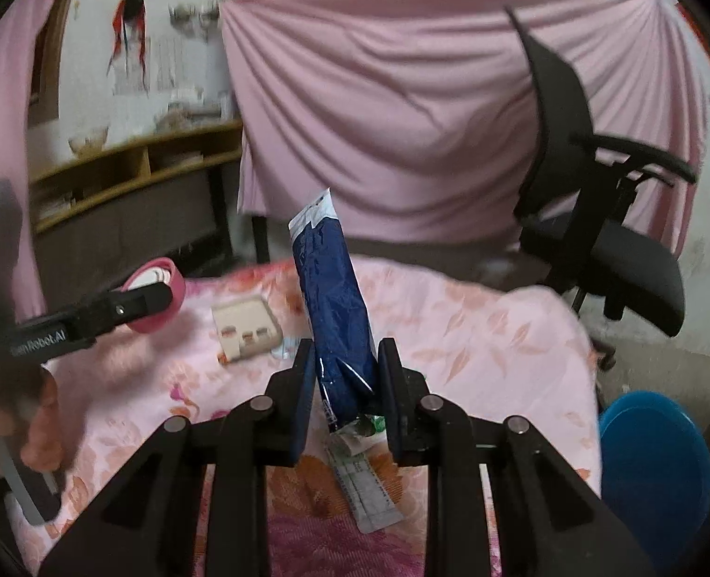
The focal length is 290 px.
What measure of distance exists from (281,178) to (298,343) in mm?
985

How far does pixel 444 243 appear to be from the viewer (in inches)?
38.51

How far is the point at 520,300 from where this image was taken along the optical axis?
0.227 meters

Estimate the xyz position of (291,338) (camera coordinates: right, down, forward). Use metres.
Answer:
(-0.051, 0.040, 0.223)

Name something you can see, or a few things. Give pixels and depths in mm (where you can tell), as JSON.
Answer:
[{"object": "dark blue wrapper", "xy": [335, 307], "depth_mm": 132}, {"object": "blue bin", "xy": [652, 466]}, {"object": "beige phone case", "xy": [245, 328], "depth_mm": 225}, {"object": "flat grey sachet", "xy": [365, 489], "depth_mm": 120}]

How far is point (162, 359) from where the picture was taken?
19.2 centimetres

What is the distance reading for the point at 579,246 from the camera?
0.359 m

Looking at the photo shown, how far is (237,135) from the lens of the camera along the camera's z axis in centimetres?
101.3

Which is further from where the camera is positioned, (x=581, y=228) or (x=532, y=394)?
(x=581, y=228)

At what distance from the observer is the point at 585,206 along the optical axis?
32.8cm

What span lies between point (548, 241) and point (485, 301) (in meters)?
0.346

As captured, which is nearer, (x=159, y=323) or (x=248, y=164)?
(x=159, y=323)

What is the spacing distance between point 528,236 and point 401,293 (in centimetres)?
42.1

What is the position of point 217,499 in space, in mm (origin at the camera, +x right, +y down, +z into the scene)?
(-29, 46, 44)

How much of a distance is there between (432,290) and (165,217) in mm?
1352

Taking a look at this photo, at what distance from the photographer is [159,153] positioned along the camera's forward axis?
2.556 ft

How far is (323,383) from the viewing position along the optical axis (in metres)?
0.112

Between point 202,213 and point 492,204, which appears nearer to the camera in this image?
point 492,204
